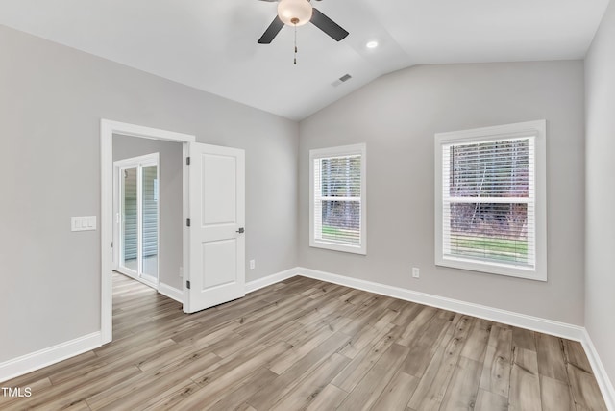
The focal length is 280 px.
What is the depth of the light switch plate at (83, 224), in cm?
262.3
